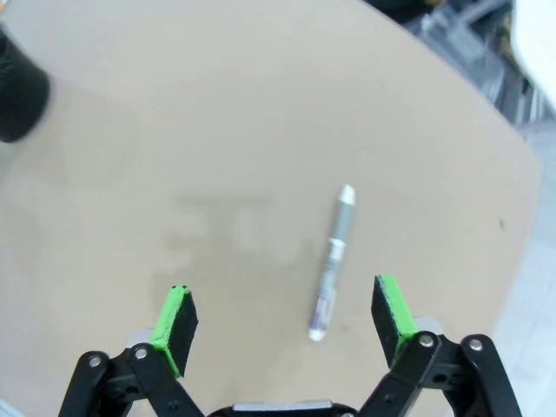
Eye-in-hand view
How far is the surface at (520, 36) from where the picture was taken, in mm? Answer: 386 mm.
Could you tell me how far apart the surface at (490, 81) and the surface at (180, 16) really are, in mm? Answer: 1736 mm.
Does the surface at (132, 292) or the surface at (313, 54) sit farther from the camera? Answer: The surface at (313, 54).
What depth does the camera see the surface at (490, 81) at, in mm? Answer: 1332 mm.
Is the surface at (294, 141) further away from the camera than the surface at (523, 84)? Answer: No.
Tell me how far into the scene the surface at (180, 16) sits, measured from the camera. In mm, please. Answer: 255 mm.
